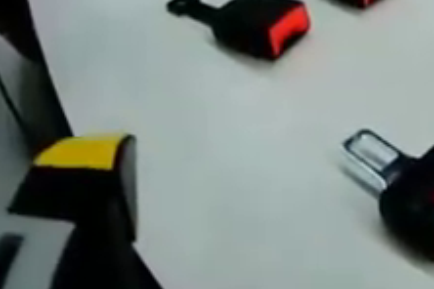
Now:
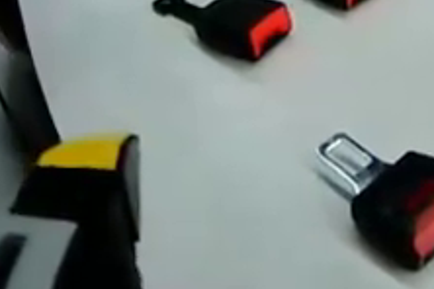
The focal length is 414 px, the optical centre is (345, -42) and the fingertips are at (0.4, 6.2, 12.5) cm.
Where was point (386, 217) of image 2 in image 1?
[415, 212]
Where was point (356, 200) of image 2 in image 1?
[384, 195]
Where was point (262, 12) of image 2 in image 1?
[280, 11]
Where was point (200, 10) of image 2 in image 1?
[216, 10]
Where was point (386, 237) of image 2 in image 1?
[415, 231]
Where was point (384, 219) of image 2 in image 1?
[413, 213]
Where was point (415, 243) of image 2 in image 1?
out of view
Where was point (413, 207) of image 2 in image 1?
out of view
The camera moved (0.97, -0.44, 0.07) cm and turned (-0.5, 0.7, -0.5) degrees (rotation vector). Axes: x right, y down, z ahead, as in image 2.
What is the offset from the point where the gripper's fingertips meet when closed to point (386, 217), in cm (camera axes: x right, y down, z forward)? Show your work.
In image 1: (415, 212)
Lens distortion: too large to triangulate
Estimated depth ≈ 15.7 cm
Right of the camera ≈ 1.8 cm
Down from the camera ≈ 11.5 cm
From the fingertips = (right, down, depth) − fingertips = (1.8, 11.5, 15.7) − (0.4, 6.2, 12.5) = (1.4, 5.3, 3.2) cm
Between the fingers? no
